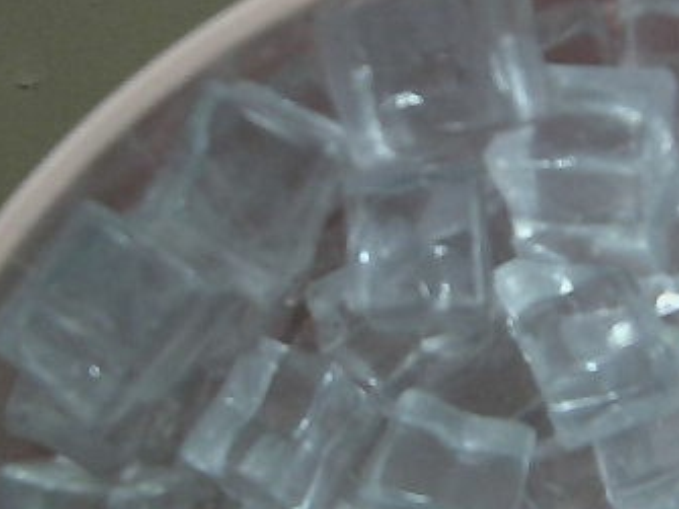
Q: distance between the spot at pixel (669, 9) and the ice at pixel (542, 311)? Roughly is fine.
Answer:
48 mm
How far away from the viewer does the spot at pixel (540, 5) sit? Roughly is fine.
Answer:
126 mm
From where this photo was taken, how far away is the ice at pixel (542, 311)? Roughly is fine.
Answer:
140 mm
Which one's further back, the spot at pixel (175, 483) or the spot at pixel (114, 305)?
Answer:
the spot at pixel (175, 483)
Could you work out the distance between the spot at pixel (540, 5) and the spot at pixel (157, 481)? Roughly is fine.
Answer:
90 mm
